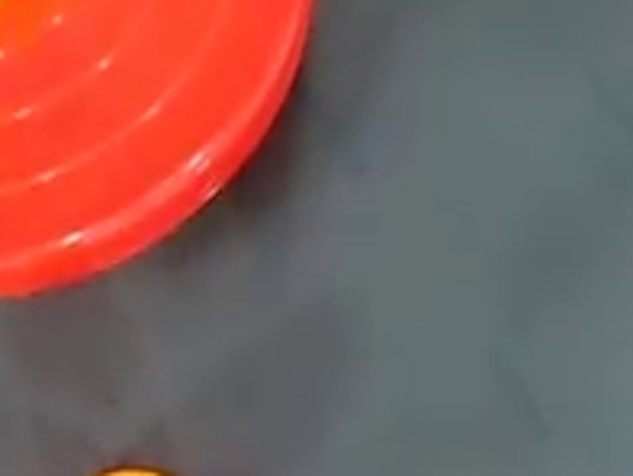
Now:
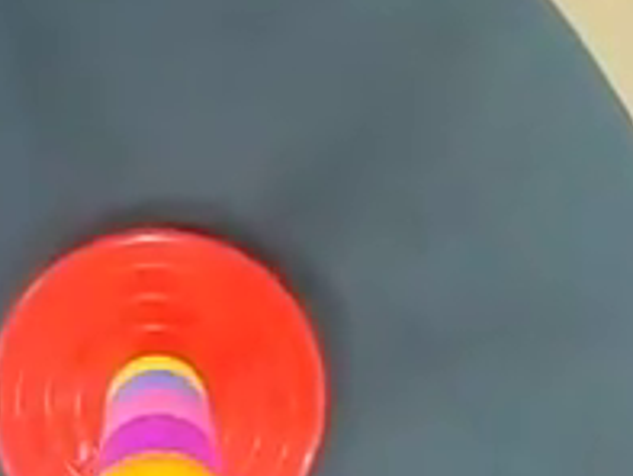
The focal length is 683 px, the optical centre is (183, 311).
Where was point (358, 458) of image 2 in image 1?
[374, 91]
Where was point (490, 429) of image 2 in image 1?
[620, 93]
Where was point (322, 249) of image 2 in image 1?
out of view
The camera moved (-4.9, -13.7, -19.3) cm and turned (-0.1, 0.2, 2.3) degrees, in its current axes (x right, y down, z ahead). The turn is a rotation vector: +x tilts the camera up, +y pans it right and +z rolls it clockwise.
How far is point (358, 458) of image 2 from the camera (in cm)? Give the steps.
Same point in image 1: (374, 91)
Lens distortion: too large to triangulate
Depth by eye ≈ 35.4 cm
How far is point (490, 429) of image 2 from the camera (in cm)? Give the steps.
Same point in image 1: (620, 93)
Lens distortion: too large to triangulate
Depth by eye ≈ 35.7 cm
